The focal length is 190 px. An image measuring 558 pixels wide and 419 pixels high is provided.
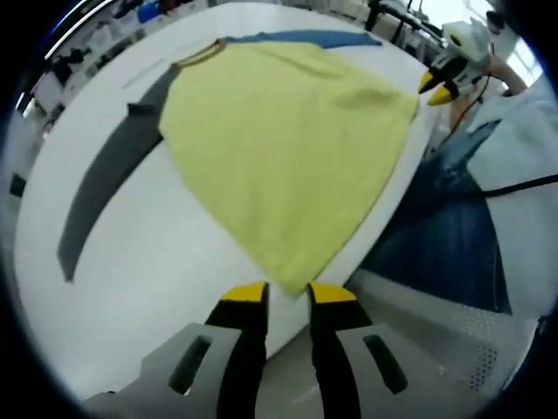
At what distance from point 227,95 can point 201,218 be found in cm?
17.1

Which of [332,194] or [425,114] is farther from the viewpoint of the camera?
[425,114]

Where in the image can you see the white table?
(166, 262)

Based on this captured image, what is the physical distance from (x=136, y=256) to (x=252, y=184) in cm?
15.3

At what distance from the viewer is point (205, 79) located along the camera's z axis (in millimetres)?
229

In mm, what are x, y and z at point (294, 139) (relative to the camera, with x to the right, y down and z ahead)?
(9, -72, 195)

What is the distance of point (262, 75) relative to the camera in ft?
0.765

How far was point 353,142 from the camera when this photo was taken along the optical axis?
199 millimetres

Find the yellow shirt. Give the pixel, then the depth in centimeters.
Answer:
[288, 148], 19.1 centimeters

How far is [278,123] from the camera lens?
0.201 meters

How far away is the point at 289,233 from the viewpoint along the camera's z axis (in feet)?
0.537

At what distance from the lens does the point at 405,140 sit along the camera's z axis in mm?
211

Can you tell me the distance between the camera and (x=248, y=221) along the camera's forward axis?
0.165m

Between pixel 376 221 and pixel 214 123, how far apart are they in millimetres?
215

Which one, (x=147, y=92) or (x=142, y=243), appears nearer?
(x=142, y=243)

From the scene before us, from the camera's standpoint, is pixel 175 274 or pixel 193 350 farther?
pixel 175 274

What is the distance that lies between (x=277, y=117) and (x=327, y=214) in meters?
0.128

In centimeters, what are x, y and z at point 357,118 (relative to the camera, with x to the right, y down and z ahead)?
(9.3, -11.3, 21.2)

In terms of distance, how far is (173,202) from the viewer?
0.168 metres
